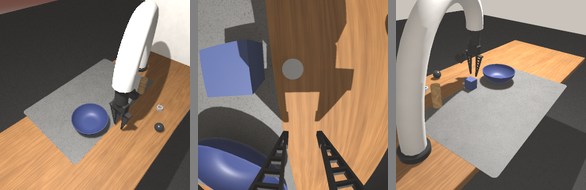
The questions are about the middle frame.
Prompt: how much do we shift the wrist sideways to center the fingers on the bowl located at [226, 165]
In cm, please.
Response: Approximately 12.8 cm to the left.

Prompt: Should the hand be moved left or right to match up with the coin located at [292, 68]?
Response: Left, no doubt.

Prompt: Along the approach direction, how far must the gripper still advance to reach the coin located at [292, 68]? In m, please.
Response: Estimated 0.014 m.

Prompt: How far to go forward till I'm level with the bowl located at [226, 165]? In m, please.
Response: I'd say 0.006 m.

